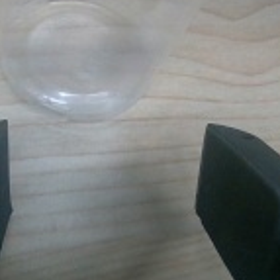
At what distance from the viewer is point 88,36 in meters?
0.141

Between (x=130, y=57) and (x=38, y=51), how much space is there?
0.030 m

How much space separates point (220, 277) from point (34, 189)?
0.054 metres

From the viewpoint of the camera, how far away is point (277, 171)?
0.082 m

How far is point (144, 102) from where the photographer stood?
0.441ft

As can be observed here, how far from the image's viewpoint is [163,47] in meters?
0.148

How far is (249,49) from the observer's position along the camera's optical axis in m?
0.158

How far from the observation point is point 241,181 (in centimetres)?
8.6

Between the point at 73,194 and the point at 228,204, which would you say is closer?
the point at 228,204

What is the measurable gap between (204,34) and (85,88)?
51mm

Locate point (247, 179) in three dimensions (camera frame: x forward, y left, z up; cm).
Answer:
(8.4, -2.0, -0.7)

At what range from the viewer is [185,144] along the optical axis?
0.131 m

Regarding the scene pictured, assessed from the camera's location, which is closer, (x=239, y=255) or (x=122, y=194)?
(x=239, y=255)

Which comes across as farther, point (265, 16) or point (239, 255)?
point (265, 16)

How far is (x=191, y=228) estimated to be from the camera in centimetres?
11.9

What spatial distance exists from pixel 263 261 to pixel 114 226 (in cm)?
4.4

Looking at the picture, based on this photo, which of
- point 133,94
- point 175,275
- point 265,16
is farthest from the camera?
point 265,16

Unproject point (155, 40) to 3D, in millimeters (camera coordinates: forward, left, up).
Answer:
(148, -5, 34)

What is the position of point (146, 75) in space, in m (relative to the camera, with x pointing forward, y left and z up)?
(0.139, -0.001, 0.021)

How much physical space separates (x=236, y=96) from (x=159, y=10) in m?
0.041

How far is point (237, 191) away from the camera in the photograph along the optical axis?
87 mm

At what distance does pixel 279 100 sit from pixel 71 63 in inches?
2.73

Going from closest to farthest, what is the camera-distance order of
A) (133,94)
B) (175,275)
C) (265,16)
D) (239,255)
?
(239,255) < (175,275) < (133,94) < (265,16)
